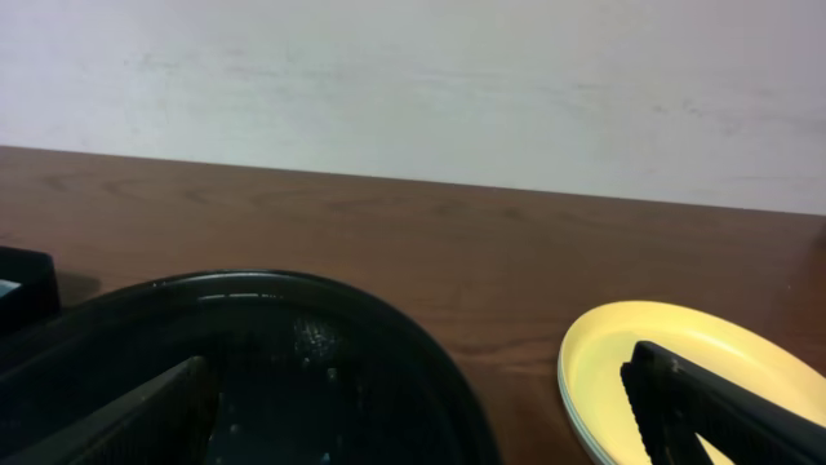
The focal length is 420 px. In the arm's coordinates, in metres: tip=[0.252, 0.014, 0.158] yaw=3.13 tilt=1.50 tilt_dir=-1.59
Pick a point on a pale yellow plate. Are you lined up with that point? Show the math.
Pale yellow plate: at (724, 348)
Going straight down, the gripper lands: below the picture
Offset right in the picture ≈ 0.258 m
Offset up in the picture ≈ 0.181 m
Picture right, in the arm's axes = (cos(yaw), sin(yaw)) = (cos(3.13), sin(3.13)) = (-1.000, 0.012)
Picture up, in the arm's axes = (-sin(yaw), cos(yaw)) = (-0.012, -1.000)
Move = offset right × picture right + offset up × picture up = 0.258 × (-1.000, 0.012) + 0.181 × (-0.012, -1.000) = (-0.260, -0.178) m
New position = tip + move = (0.252, 0.014) + (-0.260, -0.178) = (-0.008, -0.164) m
Length of the move = √((-0.260)² + (-0.178)²) = 0.315 m
Lined up (within 0.02 m)? 0.315 ≥ 0.02, so no
